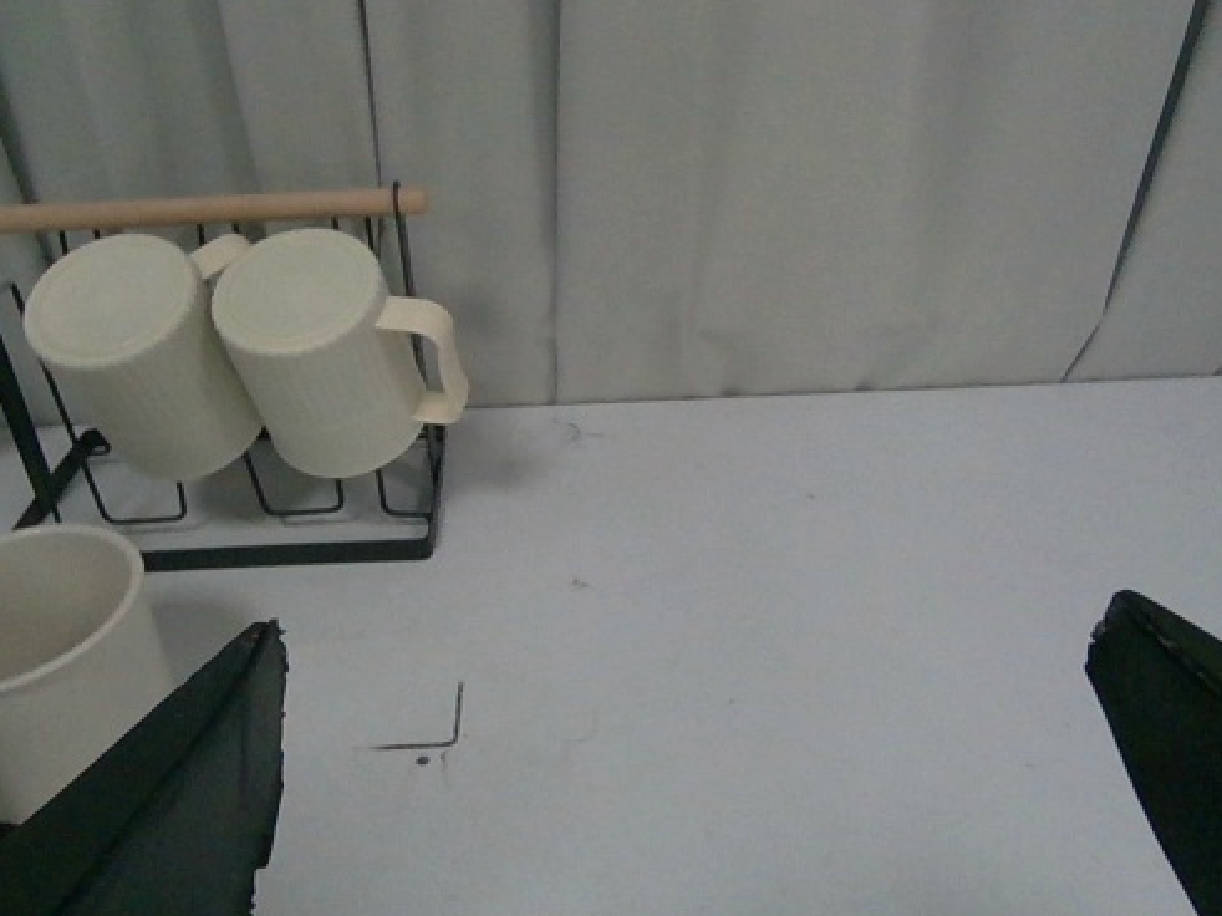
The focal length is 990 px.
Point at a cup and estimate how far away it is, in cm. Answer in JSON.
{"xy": [314, 332], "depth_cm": 41.8}
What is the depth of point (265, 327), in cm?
42.0
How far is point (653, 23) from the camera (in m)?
0.485
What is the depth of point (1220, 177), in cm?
54.8
